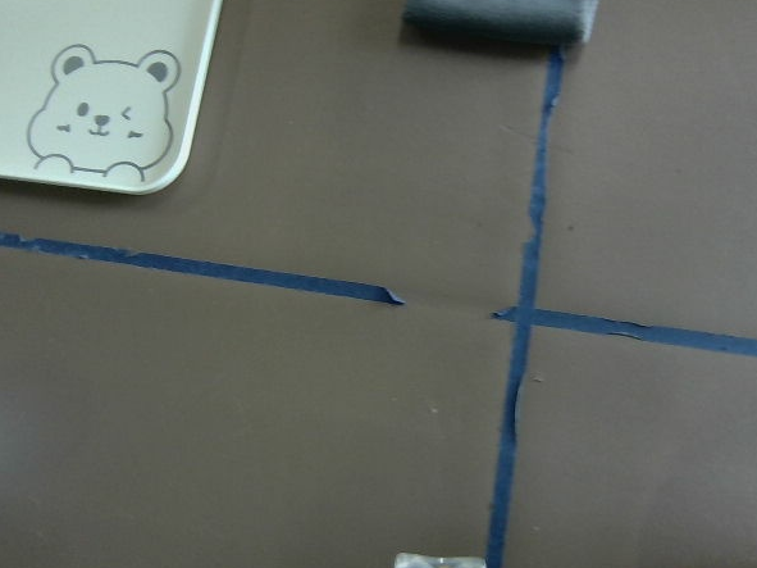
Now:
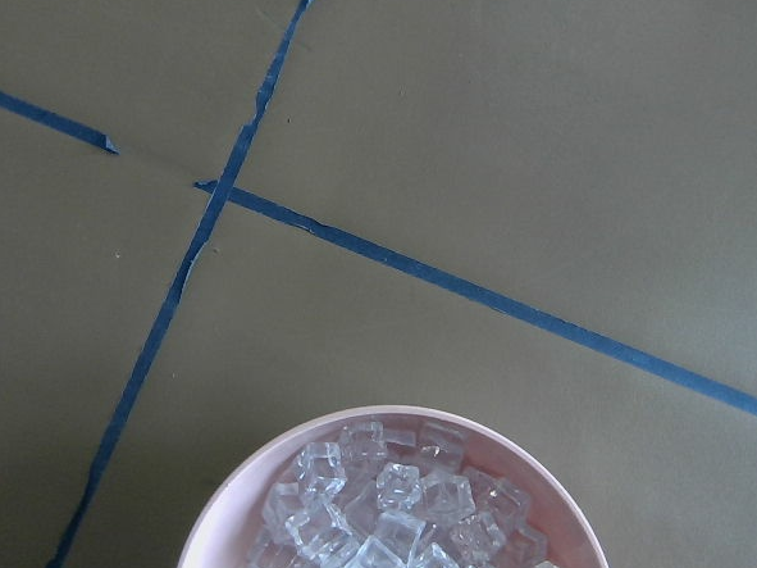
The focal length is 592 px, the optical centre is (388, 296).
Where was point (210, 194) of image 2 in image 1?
[513, 322]
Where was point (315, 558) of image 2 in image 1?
out of view
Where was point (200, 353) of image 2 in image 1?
[555, 496]
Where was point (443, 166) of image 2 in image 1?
[754, 231]
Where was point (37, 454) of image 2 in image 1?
out of view
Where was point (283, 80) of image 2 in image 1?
[553, 188]
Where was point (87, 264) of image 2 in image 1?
[403, 428]
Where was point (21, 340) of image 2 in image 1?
[353, 528]
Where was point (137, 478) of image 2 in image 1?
out of view
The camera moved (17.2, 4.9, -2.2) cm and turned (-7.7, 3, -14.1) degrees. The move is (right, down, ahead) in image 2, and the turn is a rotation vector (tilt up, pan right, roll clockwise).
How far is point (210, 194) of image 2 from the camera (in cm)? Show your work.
In image 1: (513, 322)
Lens distortion: small
Corrected for the turn = (513, 322) rotated by (7.7, -3, 14.1) degrees = (481, 269)
Shift in x = 481 − 210 = 271 px
Pixels from centre = 481 − 388 = 93 px
Depth = (focal length × move right − pixels from centre × move ahead) ÷ shift = (592 × 17.2 − 93 × (-2.2)) ÷ 271 = (10182.4 − (-204.6)) ÷ 271 = 10387 ÷ 271 = 38.3 cm
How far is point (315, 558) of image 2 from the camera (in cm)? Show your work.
In image 1: out of view, so can't triangulate
Estimated depth ≈ 30.2 cm
